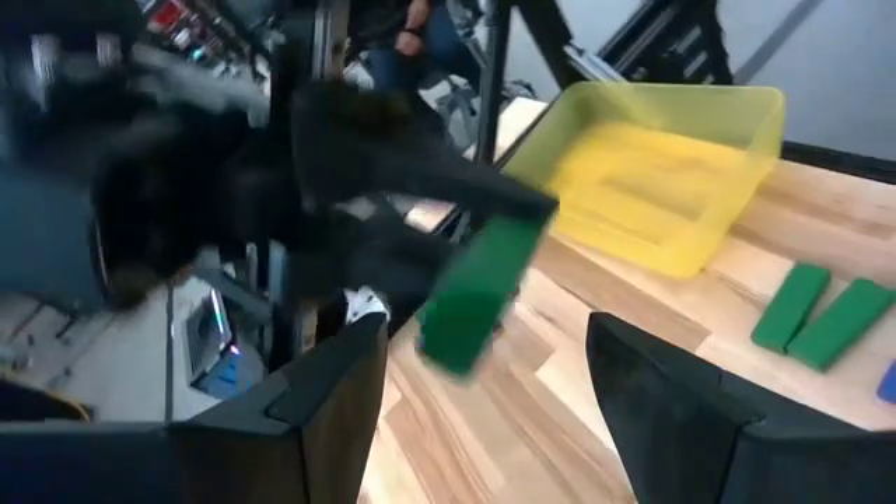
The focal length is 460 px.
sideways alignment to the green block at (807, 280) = Right: 26.7 centimetres.
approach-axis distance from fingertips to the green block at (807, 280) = 22.8 centimetres.
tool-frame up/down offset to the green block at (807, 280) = Down: 8.2 centimetres.
